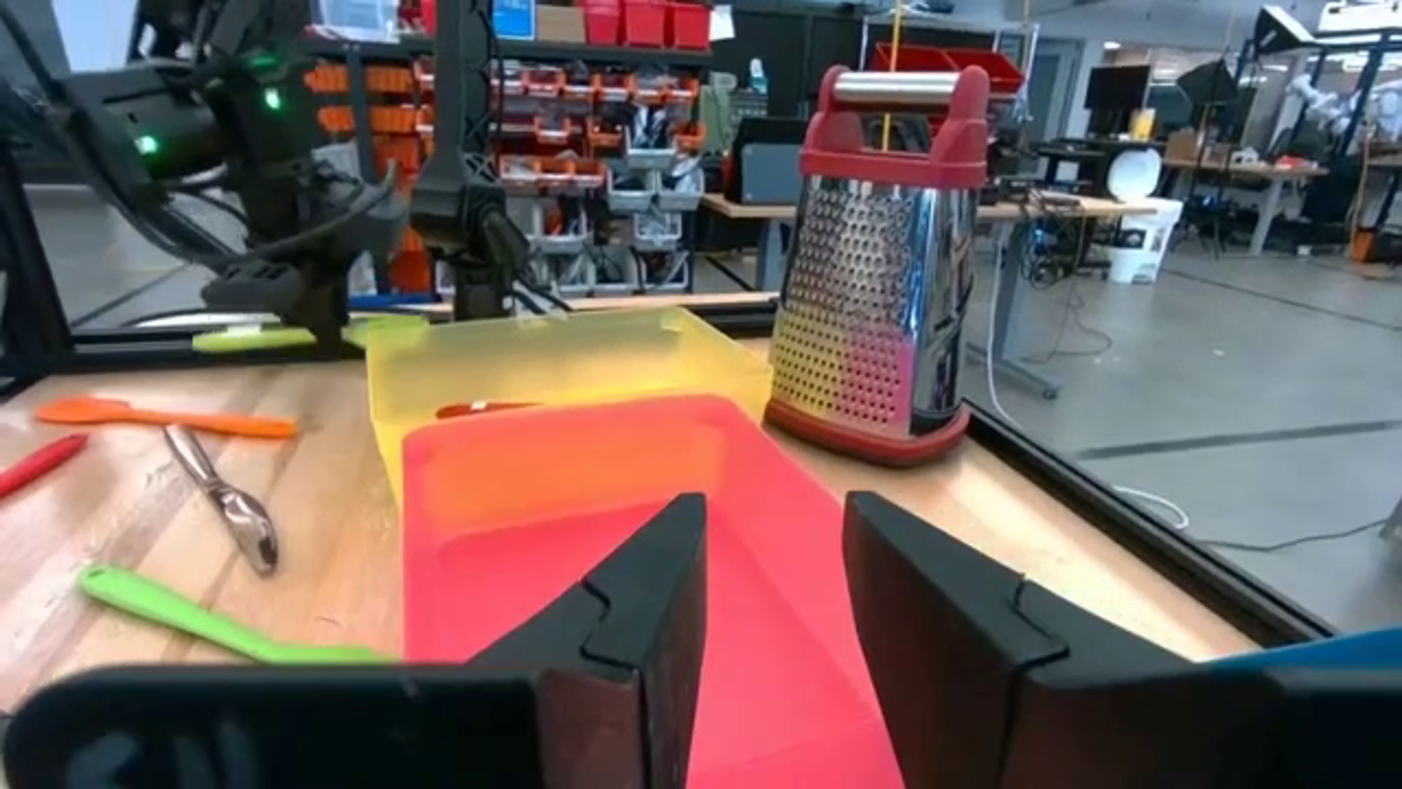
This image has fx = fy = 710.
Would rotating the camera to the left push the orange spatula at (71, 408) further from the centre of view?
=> no
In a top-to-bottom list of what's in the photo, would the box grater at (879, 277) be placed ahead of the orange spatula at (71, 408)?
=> yes
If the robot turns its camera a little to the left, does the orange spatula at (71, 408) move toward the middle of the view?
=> yes
